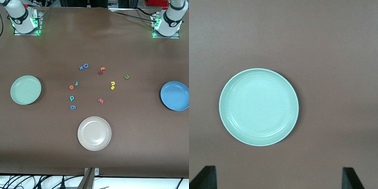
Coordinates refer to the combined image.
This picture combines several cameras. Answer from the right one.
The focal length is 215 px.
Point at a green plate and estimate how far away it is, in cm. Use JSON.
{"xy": [259, 107], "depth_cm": 55.2}
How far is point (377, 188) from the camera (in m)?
0.586
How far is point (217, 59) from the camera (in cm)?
54.1
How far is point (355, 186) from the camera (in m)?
0.121
